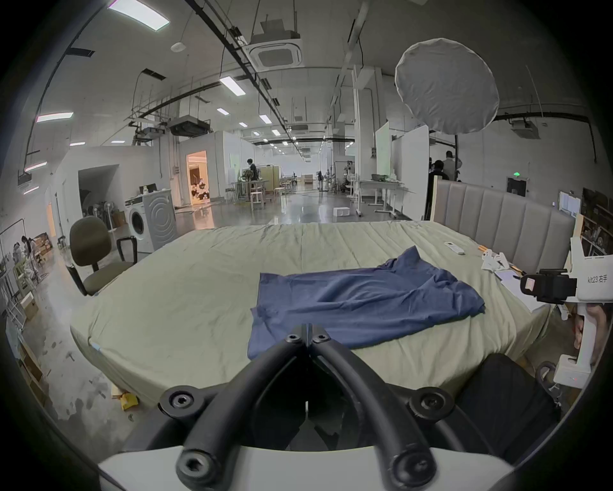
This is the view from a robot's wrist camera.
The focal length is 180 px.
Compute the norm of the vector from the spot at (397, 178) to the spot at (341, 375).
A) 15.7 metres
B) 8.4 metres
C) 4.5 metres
C
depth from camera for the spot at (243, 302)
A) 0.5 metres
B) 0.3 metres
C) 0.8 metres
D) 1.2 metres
A
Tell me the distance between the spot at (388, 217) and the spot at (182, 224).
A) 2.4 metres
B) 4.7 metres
B
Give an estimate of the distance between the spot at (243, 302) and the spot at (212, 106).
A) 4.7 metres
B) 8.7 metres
B
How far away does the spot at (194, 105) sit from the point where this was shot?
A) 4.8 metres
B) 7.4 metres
A
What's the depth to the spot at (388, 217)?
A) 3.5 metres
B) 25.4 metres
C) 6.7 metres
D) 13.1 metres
A
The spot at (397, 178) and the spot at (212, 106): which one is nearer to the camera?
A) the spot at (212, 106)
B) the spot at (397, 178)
B
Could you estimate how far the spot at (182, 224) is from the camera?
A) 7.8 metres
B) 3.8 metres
B
